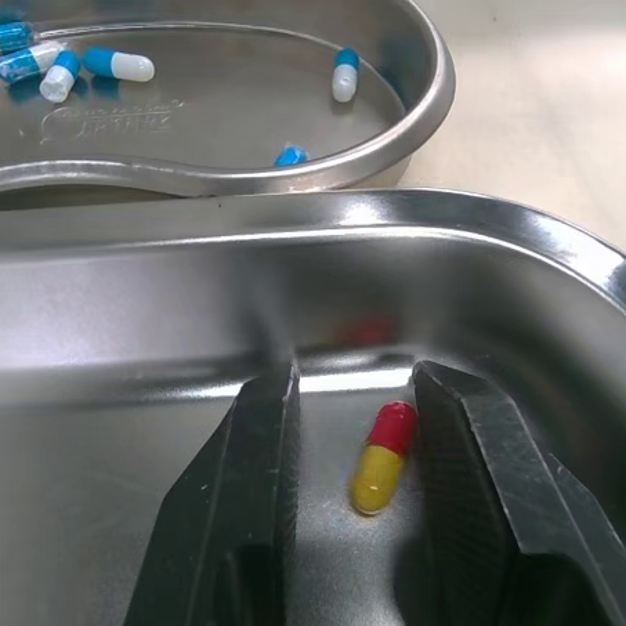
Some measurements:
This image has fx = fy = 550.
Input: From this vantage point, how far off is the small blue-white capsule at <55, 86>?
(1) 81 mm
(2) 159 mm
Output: 2
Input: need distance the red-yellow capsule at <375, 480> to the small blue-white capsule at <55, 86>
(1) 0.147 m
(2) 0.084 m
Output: 1
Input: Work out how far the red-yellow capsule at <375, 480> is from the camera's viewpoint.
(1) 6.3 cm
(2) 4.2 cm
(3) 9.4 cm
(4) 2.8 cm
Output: 3
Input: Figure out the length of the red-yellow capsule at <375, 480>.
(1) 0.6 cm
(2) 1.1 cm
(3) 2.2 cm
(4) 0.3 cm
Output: 3
